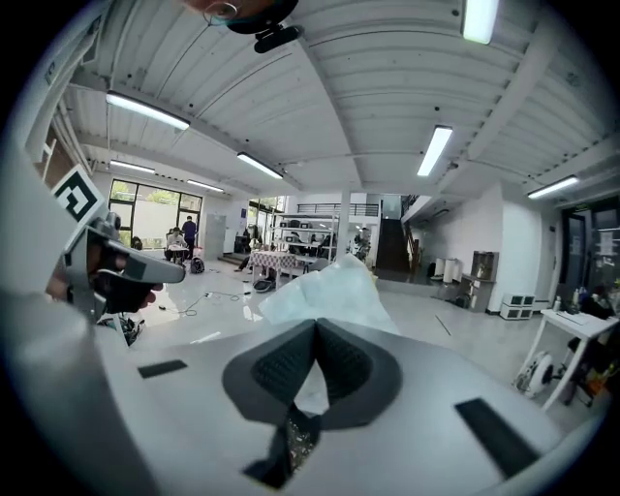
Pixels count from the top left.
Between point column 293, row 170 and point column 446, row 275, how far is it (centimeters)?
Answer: 525.2 centimeters
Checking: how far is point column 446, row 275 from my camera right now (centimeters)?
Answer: 345.4 centimeters
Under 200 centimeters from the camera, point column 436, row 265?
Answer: No
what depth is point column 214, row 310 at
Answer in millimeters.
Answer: 1810 millimeters
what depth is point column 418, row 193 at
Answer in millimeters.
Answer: 3150 millimeters
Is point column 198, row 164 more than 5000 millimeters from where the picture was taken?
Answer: No
